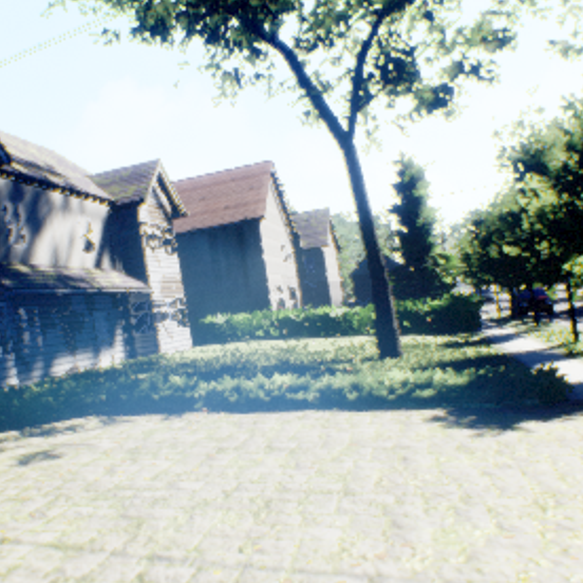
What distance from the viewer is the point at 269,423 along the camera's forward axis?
12.4 metres

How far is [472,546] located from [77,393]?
10433 mm

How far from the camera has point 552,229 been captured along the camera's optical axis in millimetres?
16559

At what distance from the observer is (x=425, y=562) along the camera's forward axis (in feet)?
18.7

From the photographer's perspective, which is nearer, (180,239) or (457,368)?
(457,368)

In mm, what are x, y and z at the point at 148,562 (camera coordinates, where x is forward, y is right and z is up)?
(5863, -1302, -2462)

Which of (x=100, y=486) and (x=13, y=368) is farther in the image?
(x=13, y=368)

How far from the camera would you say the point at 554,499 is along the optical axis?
288 inches

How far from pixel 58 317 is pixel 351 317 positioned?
1760 centimetres

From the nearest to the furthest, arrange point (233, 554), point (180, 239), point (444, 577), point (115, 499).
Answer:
1. point (444, 577)
2. point (233, 554)
3. point (115, 499)
4. point (180, 239)

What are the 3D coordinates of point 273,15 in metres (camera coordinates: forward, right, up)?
(22.34, -0.70, 8.77)

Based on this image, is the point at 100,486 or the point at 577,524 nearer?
the point at 577,524

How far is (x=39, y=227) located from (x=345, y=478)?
18.1 metres

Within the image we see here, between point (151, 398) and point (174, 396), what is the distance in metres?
0.53

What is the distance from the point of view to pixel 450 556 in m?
5.83

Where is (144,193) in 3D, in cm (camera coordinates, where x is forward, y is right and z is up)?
(2898, -644, 414)

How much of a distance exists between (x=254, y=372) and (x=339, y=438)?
26.4ft

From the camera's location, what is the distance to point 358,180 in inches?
924

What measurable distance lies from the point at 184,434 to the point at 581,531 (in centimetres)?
711

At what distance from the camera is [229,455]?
32.7 feet

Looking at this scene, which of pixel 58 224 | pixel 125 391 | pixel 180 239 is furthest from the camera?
pixel 180 239

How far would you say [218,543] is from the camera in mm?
6290

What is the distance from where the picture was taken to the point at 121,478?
8.87 meters
